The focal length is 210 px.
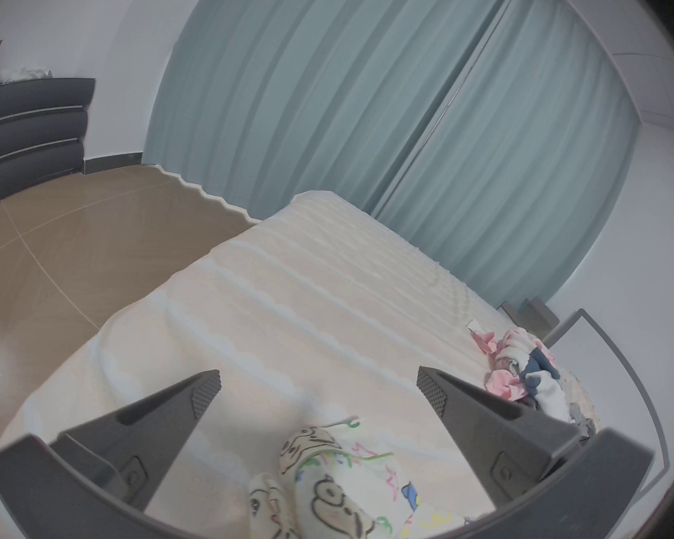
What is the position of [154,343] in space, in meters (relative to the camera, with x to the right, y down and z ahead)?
(-0.142, 0.059, 0.123)

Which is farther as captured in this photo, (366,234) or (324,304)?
(366,234)

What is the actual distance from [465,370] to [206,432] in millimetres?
414

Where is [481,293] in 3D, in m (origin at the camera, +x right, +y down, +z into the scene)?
(1.092, 0.179, 1.406)

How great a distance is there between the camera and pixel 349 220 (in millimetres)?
689

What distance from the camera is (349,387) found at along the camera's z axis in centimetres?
19.4

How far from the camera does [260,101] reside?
36.12 inches

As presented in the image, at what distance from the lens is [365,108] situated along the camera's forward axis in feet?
2.991

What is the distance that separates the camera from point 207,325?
163mm

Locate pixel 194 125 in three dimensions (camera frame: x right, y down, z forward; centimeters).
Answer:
(-88.3, -92.0, 97.2)

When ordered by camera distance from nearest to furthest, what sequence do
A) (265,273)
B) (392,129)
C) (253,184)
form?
(265,273)
(392,129)
(253,184)

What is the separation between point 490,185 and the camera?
3.358 ft

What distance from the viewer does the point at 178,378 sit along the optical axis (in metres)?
0.115

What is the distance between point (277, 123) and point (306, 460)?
1.316m

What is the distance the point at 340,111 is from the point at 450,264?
113.6cm

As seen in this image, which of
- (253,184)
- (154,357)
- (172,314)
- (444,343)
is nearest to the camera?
(154,357)

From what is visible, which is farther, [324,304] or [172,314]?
[324,304]

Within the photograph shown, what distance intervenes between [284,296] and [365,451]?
0.186 metres

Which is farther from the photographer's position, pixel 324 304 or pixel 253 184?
pixel 253 184

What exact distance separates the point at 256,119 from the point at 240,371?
1301mm

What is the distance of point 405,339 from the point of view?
0.317 metres

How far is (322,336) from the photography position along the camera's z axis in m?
0.231

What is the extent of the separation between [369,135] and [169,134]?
1312mm
